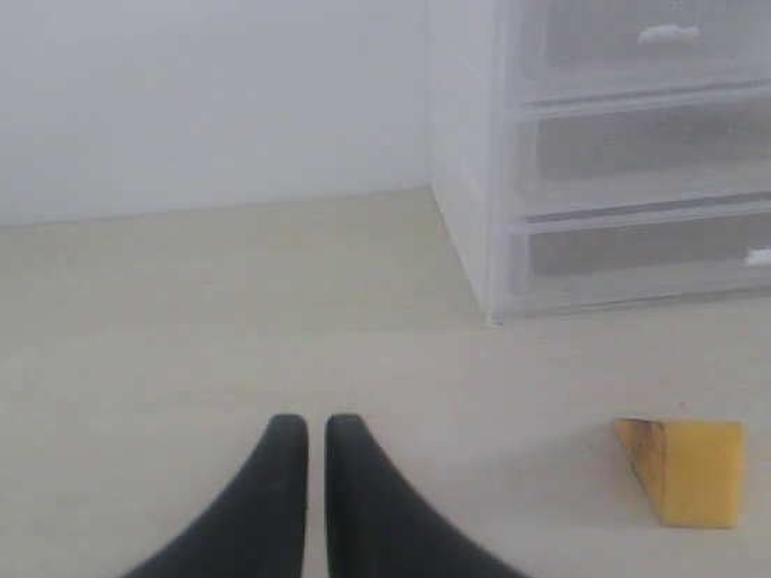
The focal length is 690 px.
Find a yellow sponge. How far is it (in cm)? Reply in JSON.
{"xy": [685, 461], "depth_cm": 31.1}
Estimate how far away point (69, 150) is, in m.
0.661
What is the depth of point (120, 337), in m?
0.511
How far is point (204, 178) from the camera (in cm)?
67.6
